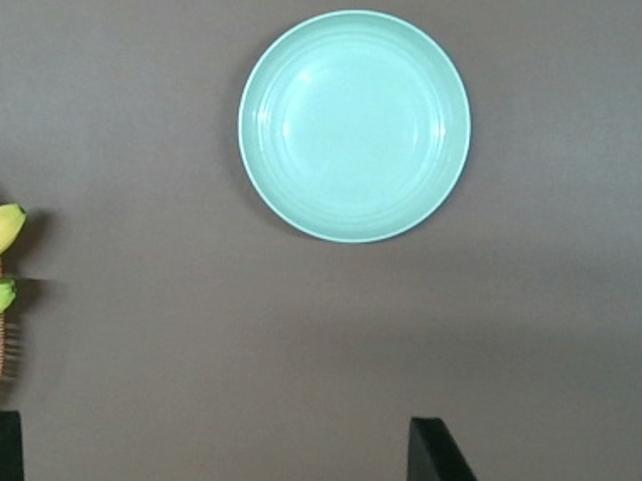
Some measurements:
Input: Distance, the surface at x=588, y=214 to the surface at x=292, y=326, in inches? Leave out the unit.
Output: 11.2
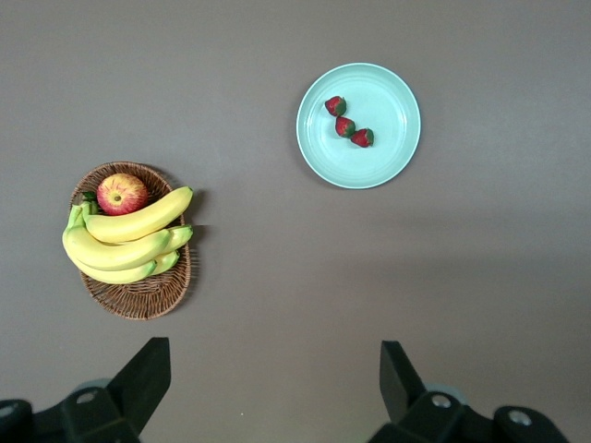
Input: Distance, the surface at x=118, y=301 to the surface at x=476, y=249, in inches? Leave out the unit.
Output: 25.1
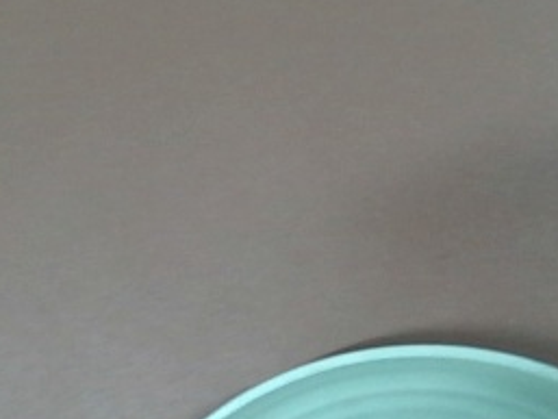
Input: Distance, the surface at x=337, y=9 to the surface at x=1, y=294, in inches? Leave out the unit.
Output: 5.5
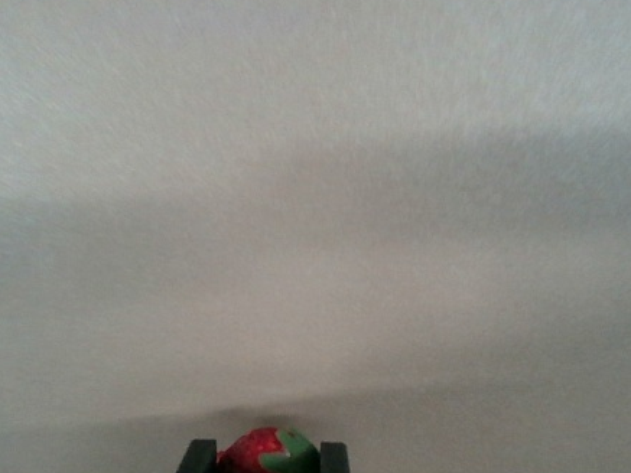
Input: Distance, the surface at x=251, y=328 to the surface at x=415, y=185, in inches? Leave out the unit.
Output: 2.5
